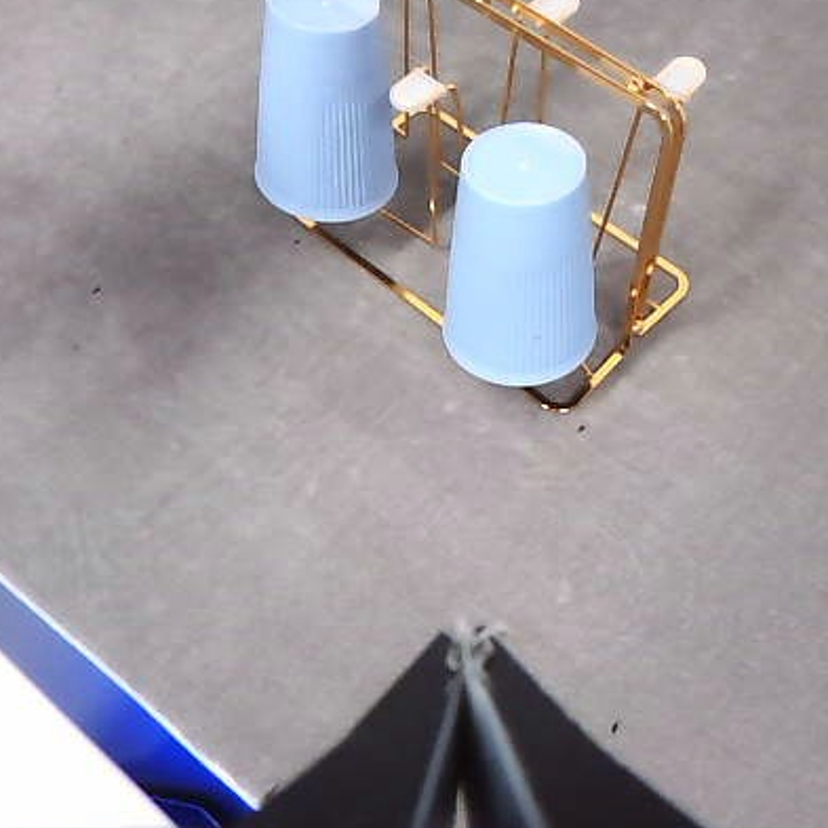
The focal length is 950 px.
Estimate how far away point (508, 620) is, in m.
0.47
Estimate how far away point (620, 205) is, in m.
0.59
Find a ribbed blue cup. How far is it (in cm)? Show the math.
Position in the image: (521, 321)
Opposite edges: (520, 123), (520, 384)
Size in pixels = 384 - 123 = 261 px
True size: about 12.3 cm
Depth = focal length * true size / size in pixels = 950 * 12.3 / 261 = 44.8 cm
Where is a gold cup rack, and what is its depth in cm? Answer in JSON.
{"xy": [534, 22], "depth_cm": 43.8}
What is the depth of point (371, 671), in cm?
45.8
